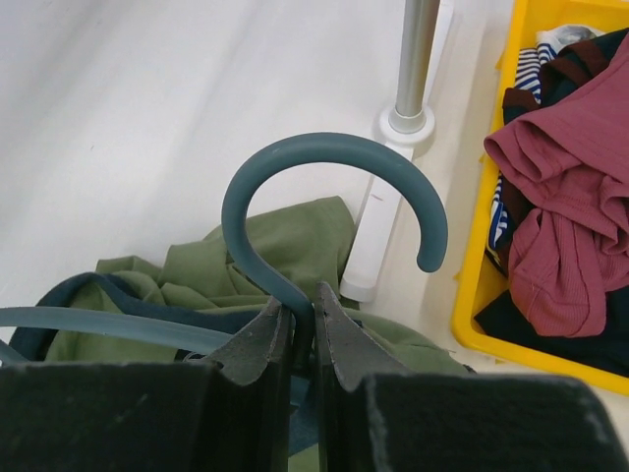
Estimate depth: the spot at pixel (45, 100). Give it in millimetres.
I'd estimate 454 millimetres.
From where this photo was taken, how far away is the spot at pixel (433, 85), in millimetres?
I'd say 415 millimetres.
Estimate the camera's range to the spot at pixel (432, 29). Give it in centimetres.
It's about 27.7 centimetres away.
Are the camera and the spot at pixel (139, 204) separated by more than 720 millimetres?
No
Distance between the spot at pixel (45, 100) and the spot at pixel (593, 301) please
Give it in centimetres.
Estimated: 58.3 centimetres.
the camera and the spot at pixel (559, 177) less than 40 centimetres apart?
Yes
